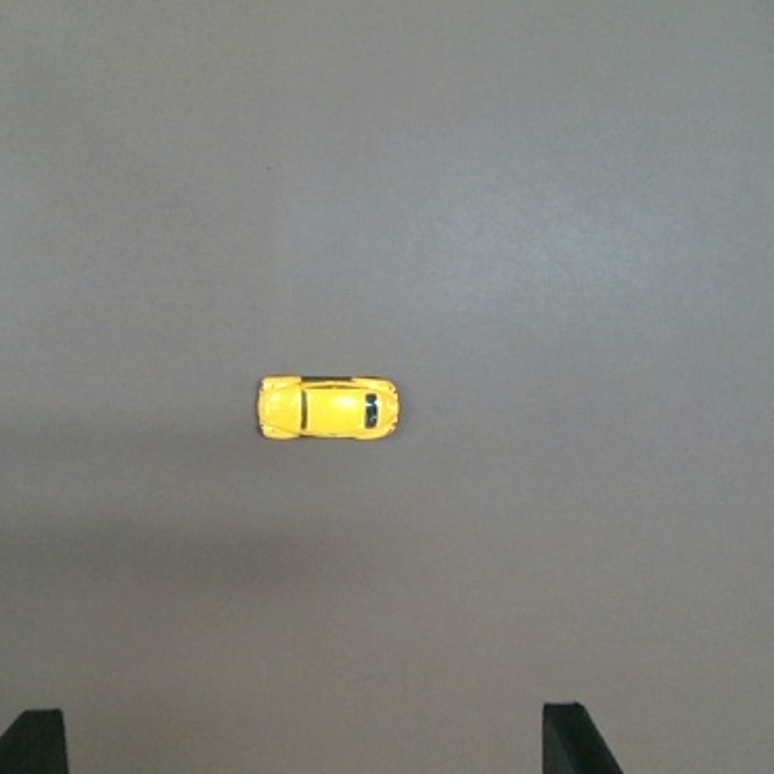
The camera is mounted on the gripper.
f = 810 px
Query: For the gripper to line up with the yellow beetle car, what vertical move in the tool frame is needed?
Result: 2.4 cm up.
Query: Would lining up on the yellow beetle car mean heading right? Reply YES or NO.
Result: NO.
